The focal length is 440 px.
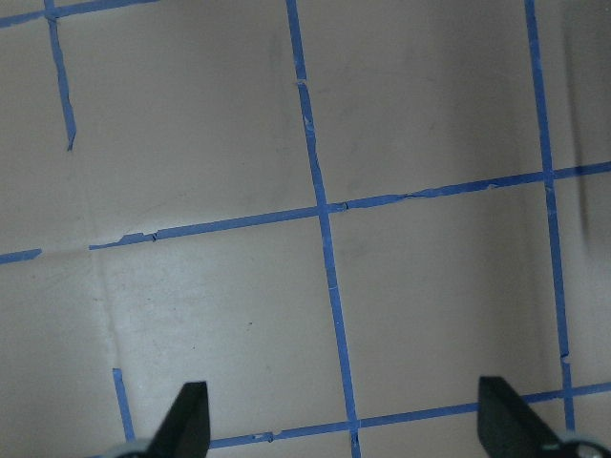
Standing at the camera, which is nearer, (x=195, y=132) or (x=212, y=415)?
(x=195, y=132)

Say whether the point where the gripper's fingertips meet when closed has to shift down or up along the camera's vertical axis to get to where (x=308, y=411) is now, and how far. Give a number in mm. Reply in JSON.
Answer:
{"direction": "down", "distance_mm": 144}

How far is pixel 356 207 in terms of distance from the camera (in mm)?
466

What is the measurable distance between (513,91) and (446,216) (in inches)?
5.66

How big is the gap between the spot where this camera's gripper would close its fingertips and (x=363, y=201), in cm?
32.1

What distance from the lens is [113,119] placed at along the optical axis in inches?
18.03

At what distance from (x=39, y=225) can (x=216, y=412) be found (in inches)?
10.88

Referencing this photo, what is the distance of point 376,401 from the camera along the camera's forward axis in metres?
0.487

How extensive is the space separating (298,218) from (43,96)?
0.955 feet

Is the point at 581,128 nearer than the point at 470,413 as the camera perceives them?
Yes

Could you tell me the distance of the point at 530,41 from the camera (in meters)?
0.449

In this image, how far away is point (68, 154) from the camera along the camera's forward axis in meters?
0.461

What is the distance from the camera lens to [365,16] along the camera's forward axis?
0.447 meters

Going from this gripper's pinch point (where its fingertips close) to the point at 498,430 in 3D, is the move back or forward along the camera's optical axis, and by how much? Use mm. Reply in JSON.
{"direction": "back", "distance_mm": 31}

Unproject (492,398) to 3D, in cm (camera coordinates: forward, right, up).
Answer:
(13.4, 5.6, -5.1)

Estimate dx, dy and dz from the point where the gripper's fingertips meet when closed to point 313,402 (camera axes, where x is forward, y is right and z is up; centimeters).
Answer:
(32.8, -0.5, -13.3)

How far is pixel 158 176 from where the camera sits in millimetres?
464

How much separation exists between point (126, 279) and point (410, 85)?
0.360 metres

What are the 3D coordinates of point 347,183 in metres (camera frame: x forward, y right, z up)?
(0.464, 0.041, 0.047)

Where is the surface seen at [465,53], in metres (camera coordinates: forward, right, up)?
(0.450, 0.160, 0.178)

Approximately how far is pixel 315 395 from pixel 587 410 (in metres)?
0.301

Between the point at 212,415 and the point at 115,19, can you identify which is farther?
the point at 212,415

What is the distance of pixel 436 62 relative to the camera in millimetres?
451

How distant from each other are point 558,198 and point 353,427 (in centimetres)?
32.9

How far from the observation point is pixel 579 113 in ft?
1.494
